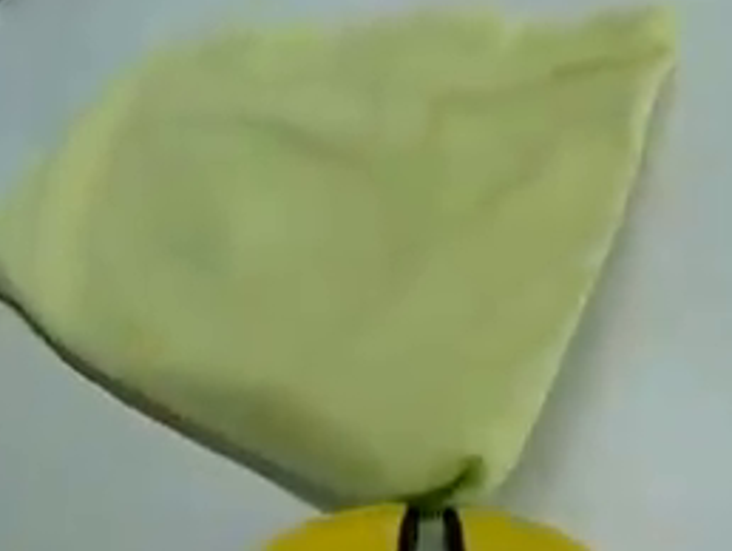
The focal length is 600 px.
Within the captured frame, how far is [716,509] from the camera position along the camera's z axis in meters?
0.108

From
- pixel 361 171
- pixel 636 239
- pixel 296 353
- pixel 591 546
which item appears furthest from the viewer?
pixel 361 171

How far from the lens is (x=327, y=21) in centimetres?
32.6

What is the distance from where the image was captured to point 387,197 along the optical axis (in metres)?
0.206

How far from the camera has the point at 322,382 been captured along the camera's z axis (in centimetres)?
17.1

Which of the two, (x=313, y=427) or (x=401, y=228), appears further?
(x=401, y=228)

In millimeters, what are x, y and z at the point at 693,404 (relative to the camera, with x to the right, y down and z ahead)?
(77, 32, 125)

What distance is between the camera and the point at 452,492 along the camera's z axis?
13.2 centimetres

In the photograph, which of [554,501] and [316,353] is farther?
[316,353]

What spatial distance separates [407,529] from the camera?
0.342ft

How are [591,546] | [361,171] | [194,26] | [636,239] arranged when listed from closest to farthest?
[591,546] < [636,239] < [361,171] < [194,26]

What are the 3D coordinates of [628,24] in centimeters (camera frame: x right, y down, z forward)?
(10.7, -10.3, 21.3)

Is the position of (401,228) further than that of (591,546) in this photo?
Yes

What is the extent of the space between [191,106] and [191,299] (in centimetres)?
14.5

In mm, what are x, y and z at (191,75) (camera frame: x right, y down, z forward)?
(-110, -121, 343)

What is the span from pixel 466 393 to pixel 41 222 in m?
0.269

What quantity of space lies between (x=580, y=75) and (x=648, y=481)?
0.150 m

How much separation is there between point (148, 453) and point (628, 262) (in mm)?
158

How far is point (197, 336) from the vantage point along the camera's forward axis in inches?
7.97

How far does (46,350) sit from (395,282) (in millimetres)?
160

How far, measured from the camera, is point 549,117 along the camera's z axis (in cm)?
19.6

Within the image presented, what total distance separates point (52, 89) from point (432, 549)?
0.517 meters

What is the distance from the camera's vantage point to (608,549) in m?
0.114
